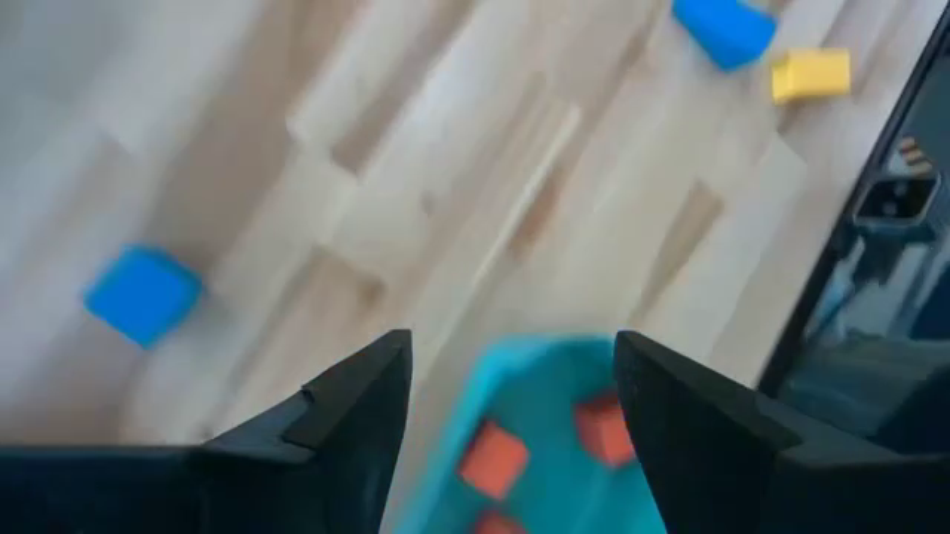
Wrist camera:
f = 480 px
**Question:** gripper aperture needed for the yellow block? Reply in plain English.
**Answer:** Around 3.3 cm, I'd say.

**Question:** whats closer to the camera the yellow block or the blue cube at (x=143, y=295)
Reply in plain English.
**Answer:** The blue cube is closer.

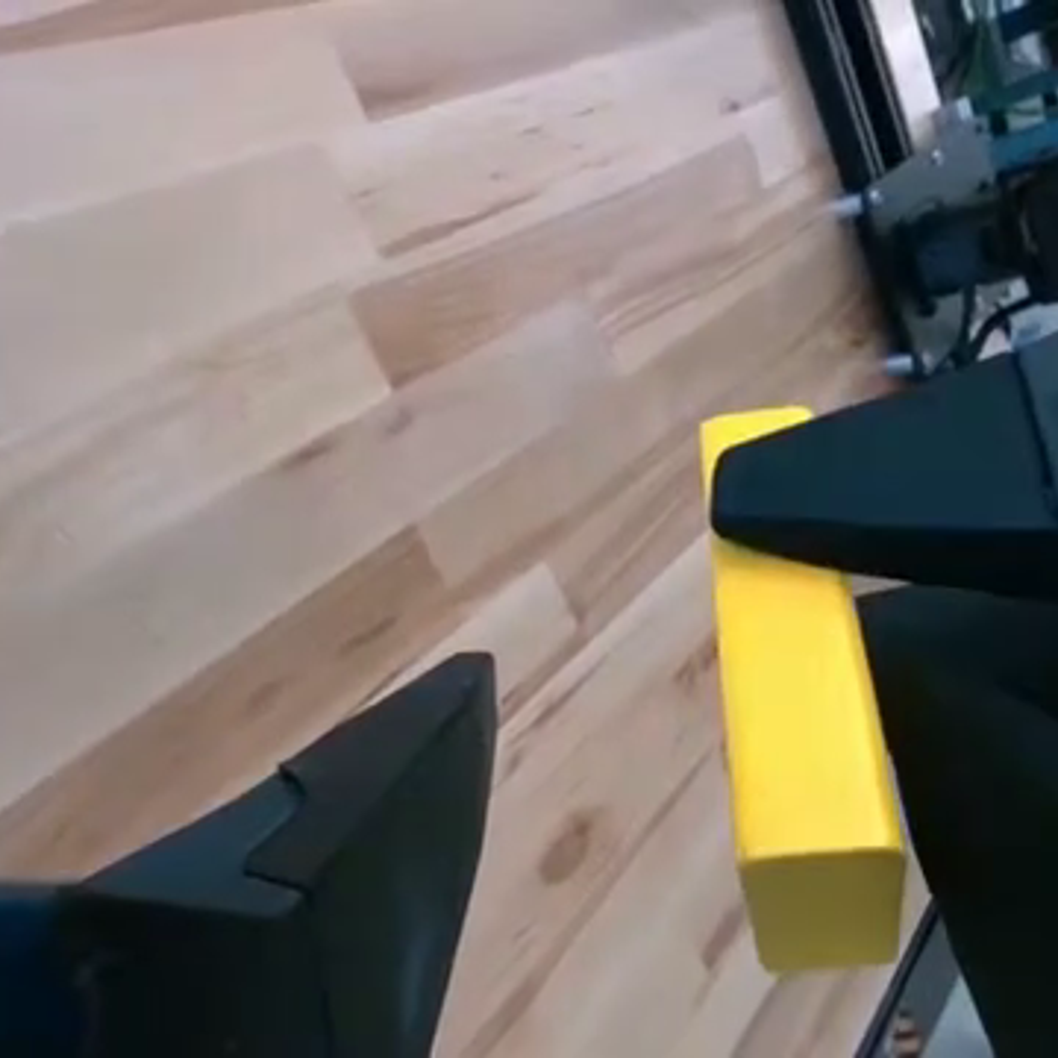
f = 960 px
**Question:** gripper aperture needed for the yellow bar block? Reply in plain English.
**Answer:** Around 1.4 cm, I'd say.

